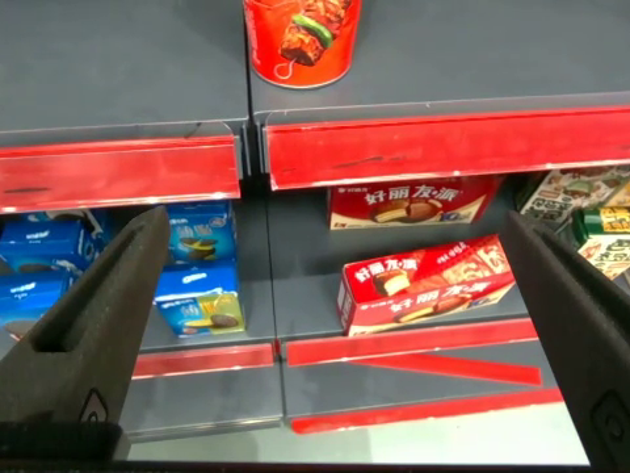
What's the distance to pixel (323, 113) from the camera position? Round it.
26 centimetres.

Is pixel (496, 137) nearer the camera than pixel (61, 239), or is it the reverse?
Pixel (496, 137).

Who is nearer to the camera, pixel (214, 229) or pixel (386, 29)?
Pixel (386, 29).

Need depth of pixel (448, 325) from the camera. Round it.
64 centimetres.

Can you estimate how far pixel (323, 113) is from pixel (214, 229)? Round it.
35 centimetres.

